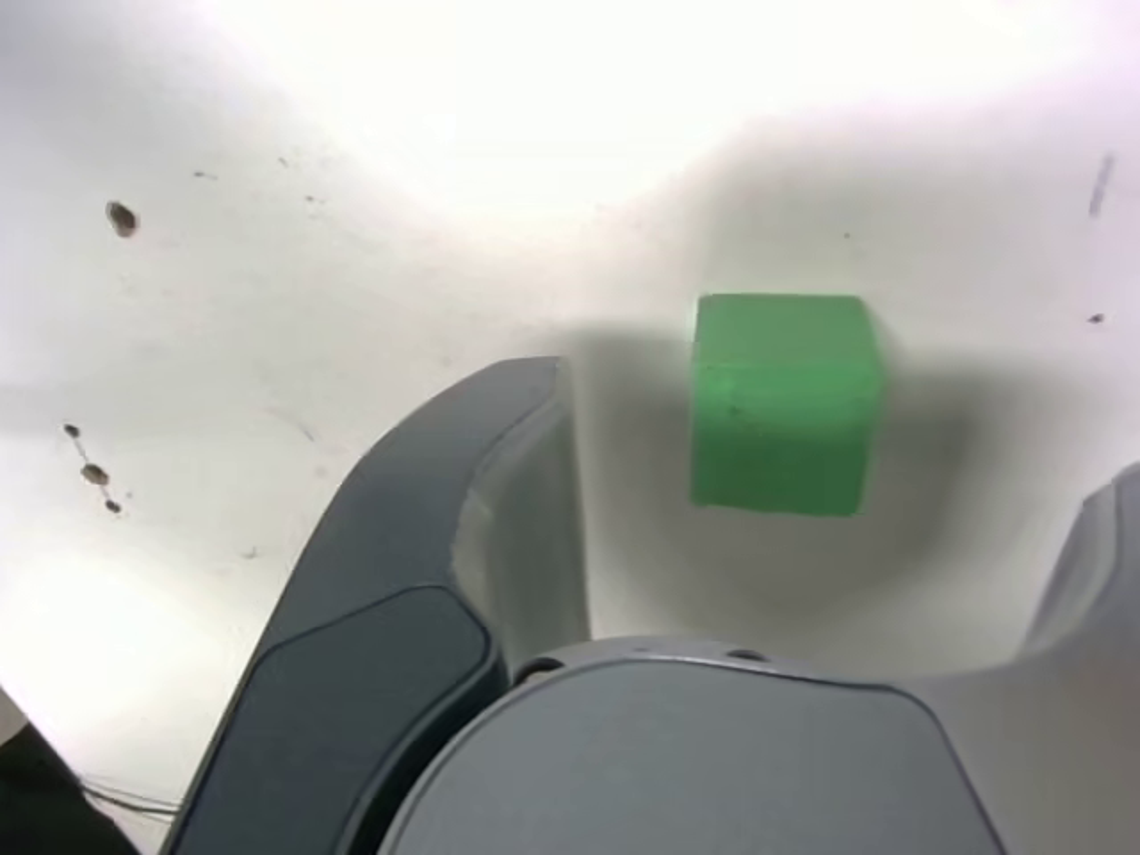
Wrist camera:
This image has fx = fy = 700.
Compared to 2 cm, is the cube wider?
yes

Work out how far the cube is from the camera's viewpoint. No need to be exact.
roughly 15 cm

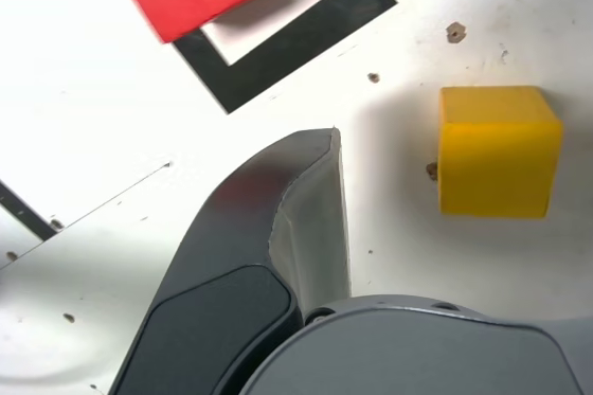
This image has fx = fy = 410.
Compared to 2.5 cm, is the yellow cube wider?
yes

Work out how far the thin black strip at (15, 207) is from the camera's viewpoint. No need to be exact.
roughly 28 cm

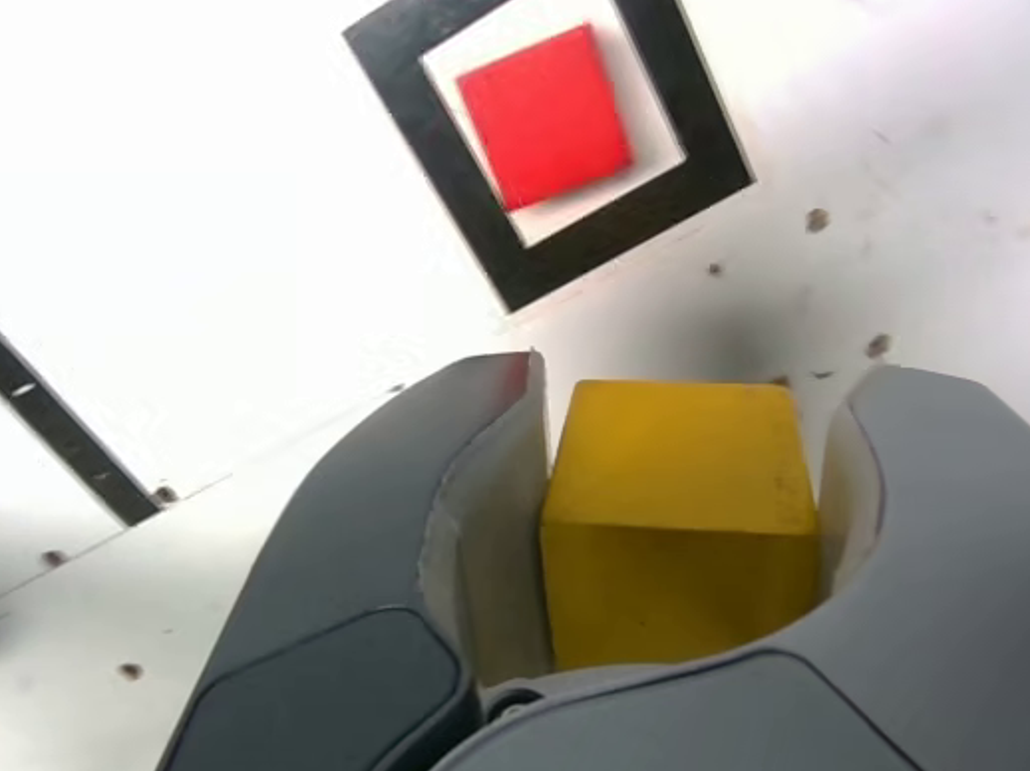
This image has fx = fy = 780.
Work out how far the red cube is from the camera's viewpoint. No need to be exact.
roughly 22 cm

